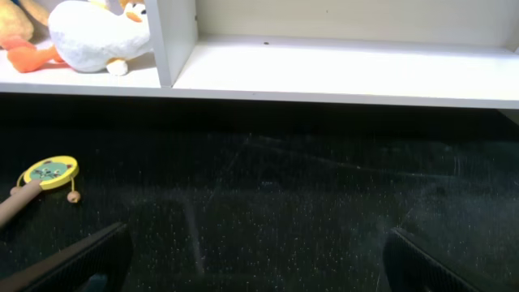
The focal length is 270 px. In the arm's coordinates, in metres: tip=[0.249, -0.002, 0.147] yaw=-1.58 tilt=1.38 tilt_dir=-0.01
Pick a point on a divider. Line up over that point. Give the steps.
Divider: pixel (175, 40)
Where the gripper would land: below the image
Gap right in the image ~ -0.100 m
Gap up in the image ~ 0.257 m
Image right, in the arm's axes = (cos(yaw), sin(yaw)) = (cos(-1.58), sin(-1.58)) = (-0.009, -1.000)
Image up, in the arm's axes = (-sin(yaw), cos(yaw)) = (1.000, -0.009)
Move = gap right * image right + gap up * image up = -0.100 * (-0.009, -1.000) + 0.257 * (1.000, -0.009) = (0.258, 0.098) m
New position = tip + move = (0.249, -0.002) + (0.258, 0.098) = (0.507, 0.096) m
Length of the move = sqrt(0.258**2 + 0.098**2) = 0.276 m
Lined up already (within 0.02 m)? 0.276 >= 0.02, so no
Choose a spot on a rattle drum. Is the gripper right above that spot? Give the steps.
Rattle drum: pixel (45, 176)
Where the gripper would land: below the image
Gap right in the image ~ -0.233 m
Gap up in the image ~ 0.141 m
Image right, in the arm's axes = (cos(yaw), sin(yaw)) = (cos(-1.58), sin(-1.58)) = (-0.009, -1.000)
Image up, in the arm's axes = (-sin(yaw), cos(yaw)) = (1.000, -0.009)
Move = gap right * image right + gap up * image up = -0.233 * (-0.009, -1.000) + 0.141 * (1.000, -0.009) = (0.143, 0.232) m
New position = tip + move = (0.249, -0.002) + (0.143, 0.232) = (0.392, 0.230) m
Length of the move = sqrt(0.143**2 + 0.232**2) = 0.273 m
Lined up (within 0.02 m)? 0.273 >= 0.02, so no
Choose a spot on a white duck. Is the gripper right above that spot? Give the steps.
White duck: pixel (96, 36)
Where the gripper would land: below the image
Gap right in the image ~ -0.176 m
Gap up in the image ~ 0.232 m
Image right, in the arm's axes = (cos(yaw), sin(yaw)) = (cos(-1.58), sin(-1.58)) = (-0.009, -1.000)
Image up, in the arm's axes = (-sin(yaw), cos(yaw)) = (1.000, -0.009)
Move = gap right * image right + gap up * image up = -0.176 * (-0.009, -1.000) + 0.232 * (1.000, -0.009) = (0.234, 0.174) m
New position = tip + move = (0.249, -0.002) + (0.234, 0.174) = (0.483, 0.172) m
Length of the move = sqrt(0.234**2 + 0.174**2) = 0.292 m
Lined up (within 0.02 m)? 0.292 >= 0.02, so no
